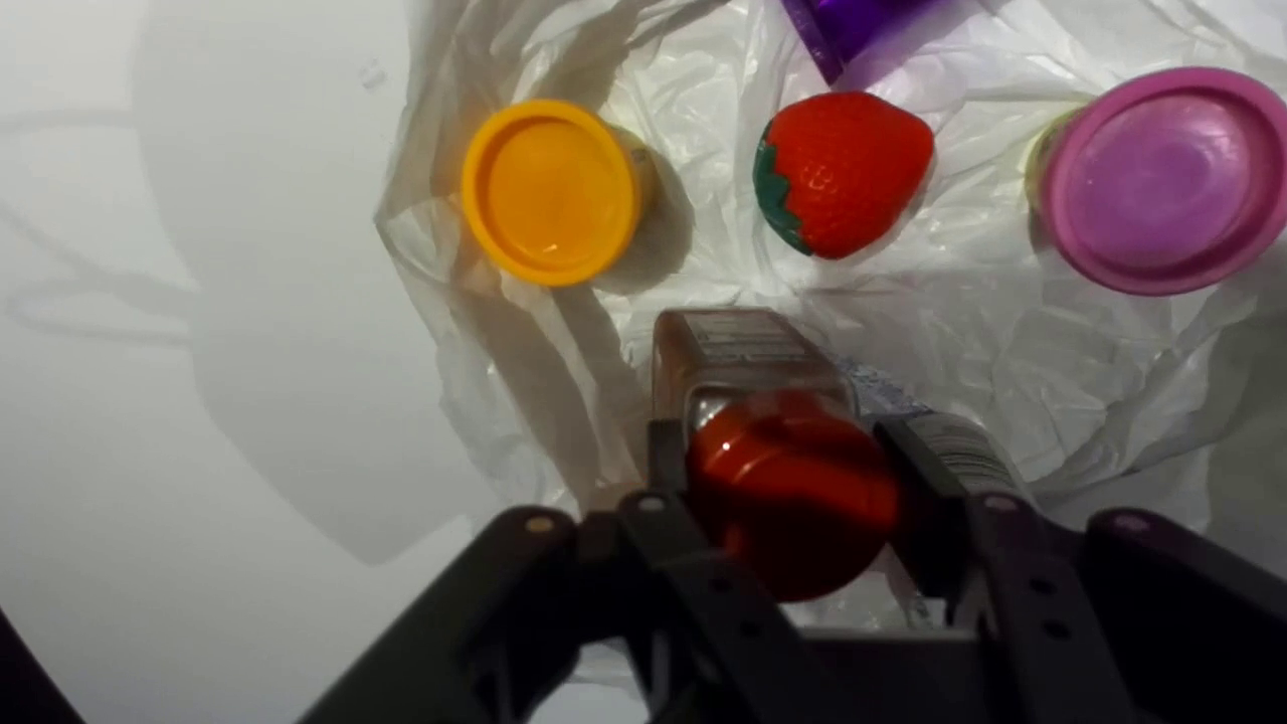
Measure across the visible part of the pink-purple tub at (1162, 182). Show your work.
Actual span ≈ 5.1 cm
Opposite edges: (1160, 71), (1160, 296)
Span in the image = 296 - 71 = 225 px
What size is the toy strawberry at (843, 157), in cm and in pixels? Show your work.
Actual span ≈ 4.6 cm
Opposite edges: (782, 238), (885, 102)
Span in the image = √((885 - 782)² + (238 - 102)²) = 171 px
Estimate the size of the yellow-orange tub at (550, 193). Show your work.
Actual span ≈ 5.2 cm
Opposite edges: (466, 154), (634, 232)
Span in the image = √((634 - 466)² + (232 - 154)²) = 185 px
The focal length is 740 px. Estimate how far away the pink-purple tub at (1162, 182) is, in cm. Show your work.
Distance from the camera = focal length × actual span / span in the image = 740 × 5.1 / 225 = 16.8 cm
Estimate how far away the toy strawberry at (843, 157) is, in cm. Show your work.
Distance from the camera = focal length × actual span / span in the image = 740 × 4.6 / 171 = 19.9 cm
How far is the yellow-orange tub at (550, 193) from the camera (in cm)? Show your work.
Distance from the camera = focal length × actual span / span in the image = 740 × 5.2 / 185 = 20.8 cm
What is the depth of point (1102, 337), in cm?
22.9
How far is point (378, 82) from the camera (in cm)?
26.5
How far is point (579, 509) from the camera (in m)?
0.20
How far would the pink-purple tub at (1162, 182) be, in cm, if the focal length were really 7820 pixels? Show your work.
Distance from the camera = focal length × actual span / span in the image = 7820 × 5.1 / 225 = 177.3 cm
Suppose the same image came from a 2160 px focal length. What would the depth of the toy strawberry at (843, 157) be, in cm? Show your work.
Distance from the camera = focal length × actual span / span in the image = 2160 × 4.6 / 171 = 58.1 cm
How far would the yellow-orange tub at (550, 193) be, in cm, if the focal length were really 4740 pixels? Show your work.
Distance from the camera = focal length × actual span / span in the image = 4740 × 5.2 / 185 = 133.2 cm
